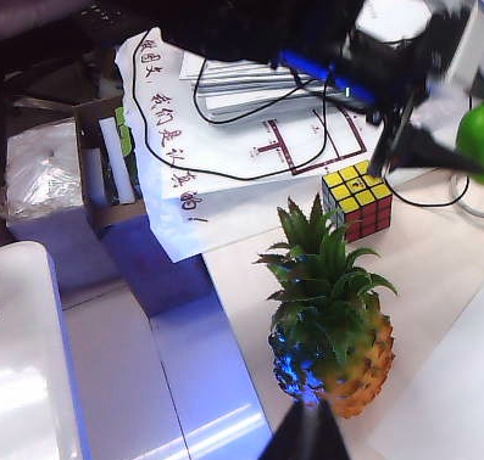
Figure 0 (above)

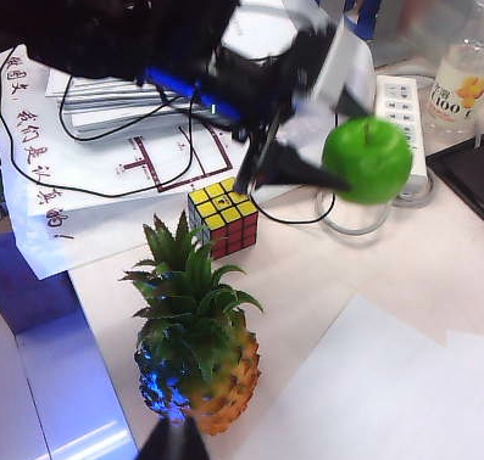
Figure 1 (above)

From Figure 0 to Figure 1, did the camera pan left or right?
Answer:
right
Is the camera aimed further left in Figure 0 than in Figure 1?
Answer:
yes
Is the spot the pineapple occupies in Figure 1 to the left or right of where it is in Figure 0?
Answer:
left
